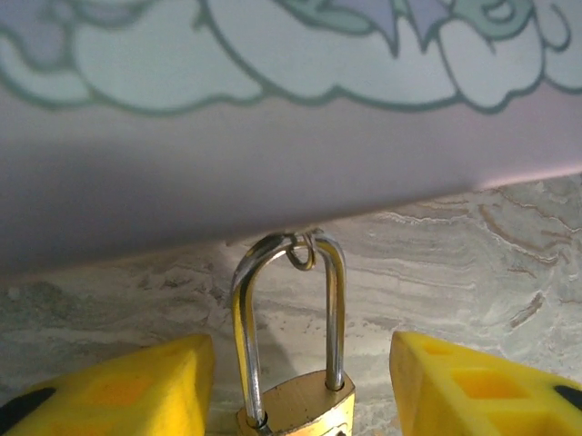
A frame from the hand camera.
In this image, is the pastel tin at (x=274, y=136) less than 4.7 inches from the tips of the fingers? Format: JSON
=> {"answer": true}
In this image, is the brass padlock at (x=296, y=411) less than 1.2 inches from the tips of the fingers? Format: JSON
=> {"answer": true}
